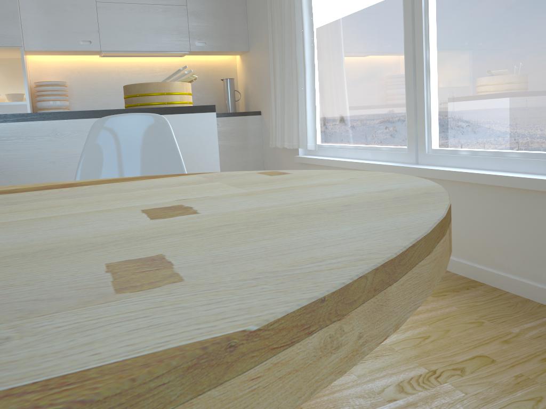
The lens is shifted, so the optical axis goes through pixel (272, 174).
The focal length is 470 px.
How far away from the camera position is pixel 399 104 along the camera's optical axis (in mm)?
2872

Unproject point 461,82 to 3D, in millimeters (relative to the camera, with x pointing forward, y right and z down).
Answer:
(2418, 966, -472)

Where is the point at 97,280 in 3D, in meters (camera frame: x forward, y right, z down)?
(0.37, -0.14, 0.08)

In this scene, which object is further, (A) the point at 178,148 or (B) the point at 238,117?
(B) the point at 238,117

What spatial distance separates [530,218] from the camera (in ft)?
6.67

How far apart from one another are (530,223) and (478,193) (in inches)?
11.6

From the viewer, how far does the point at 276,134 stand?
3997 mm

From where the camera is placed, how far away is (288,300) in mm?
307

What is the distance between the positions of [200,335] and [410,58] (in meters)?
2.68

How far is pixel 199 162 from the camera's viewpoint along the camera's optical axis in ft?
8.31

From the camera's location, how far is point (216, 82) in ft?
16.4

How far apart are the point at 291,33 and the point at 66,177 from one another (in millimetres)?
2125

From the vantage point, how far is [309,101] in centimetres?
355

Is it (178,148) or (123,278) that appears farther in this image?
(178,148)

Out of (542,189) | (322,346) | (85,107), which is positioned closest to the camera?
(322,346)

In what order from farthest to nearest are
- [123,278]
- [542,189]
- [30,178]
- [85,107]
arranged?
1. [85,107]
2. [30,178]
3. [542,189]
4. [123,278]

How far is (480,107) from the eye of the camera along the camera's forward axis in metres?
2.33

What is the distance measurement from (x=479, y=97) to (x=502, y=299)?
3.16ft

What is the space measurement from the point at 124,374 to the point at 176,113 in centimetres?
231

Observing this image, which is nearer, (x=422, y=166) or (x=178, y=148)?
(x=178, y=148)

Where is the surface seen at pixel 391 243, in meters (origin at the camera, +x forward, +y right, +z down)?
(0.43, 0.11, 0.06)

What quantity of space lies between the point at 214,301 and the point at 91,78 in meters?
4.61

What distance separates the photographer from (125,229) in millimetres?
560
